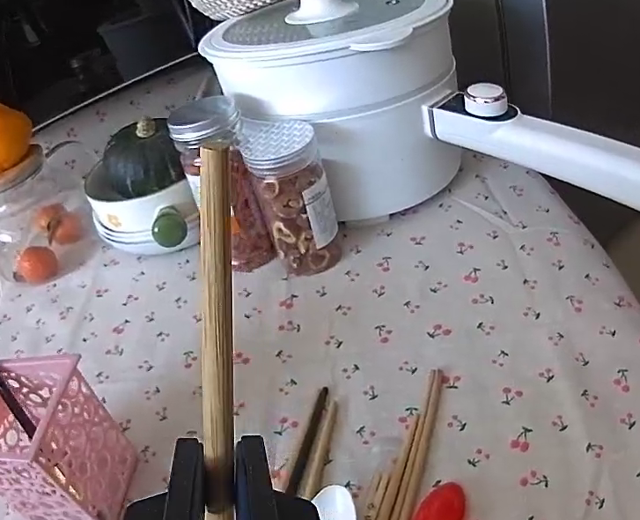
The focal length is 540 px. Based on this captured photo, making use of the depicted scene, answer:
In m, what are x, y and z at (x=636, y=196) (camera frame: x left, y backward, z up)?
(-0.218, -0.326, 0.047)

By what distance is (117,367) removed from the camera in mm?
410

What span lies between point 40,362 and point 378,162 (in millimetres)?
299

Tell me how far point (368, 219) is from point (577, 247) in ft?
0.624

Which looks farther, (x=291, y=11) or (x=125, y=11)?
(x=125, y=11)

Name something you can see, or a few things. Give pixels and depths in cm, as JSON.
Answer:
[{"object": "wooden chopstick", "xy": [217, 313], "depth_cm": 11.7}]

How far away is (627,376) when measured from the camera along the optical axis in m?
0.315

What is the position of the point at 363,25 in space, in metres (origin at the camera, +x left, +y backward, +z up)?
(-0.040, -0.409, 0.189)

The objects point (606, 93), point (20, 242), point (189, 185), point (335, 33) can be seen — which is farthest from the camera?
point (606, 93)

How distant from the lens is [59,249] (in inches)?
22.18

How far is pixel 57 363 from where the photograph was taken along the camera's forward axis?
0.942 ft

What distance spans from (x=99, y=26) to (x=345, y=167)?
1.236ft

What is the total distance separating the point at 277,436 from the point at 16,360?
17.6 centimetres

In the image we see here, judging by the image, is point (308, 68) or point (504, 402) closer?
point (504, 402)

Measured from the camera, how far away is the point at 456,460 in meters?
0.300

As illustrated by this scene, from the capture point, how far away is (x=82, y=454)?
280 mm

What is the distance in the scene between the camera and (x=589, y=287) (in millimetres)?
384

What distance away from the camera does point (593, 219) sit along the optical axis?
31.26 inches
